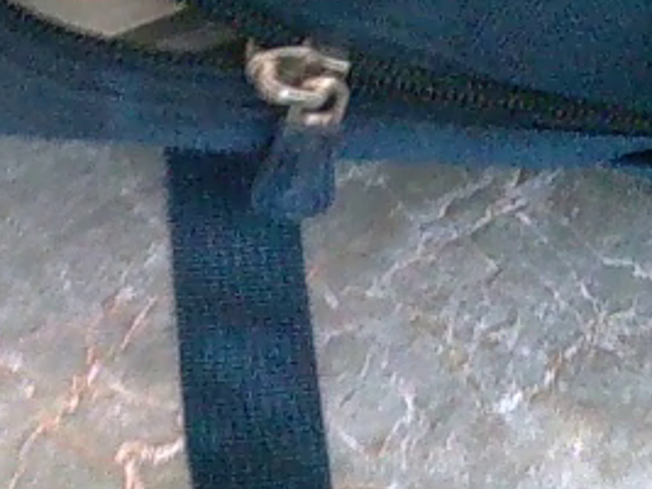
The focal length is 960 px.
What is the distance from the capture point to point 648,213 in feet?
0.64

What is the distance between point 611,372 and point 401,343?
3.9 cm

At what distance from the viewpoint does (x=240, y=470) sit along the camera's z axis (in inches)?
6.31

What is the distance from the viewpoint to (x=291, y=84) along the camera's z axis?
12.7cm

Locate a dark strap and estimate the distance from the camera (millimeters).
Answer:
(262, 429), 164 millimeters

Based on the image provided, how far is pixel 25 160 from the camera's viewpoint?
0.18 m

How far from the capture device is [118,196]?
0.18 meters

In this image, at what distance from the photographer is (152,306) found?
17.1cm

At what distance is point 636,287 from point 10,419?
0.12 metres

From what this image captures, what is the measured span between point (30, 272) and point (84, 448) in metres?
0.03

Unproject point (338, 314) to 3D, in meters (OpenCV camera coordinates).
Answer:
(0.002, 0.013, 0.177)

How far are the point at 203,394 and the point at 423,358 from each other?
0.04 metres

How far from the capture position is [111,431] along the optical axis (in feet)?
0.53

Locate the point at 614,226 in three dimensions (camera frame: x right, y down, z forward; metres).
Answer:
(0.055, -0.004, 0.194)

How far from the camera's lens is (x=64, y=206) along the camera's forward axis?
17.6cm
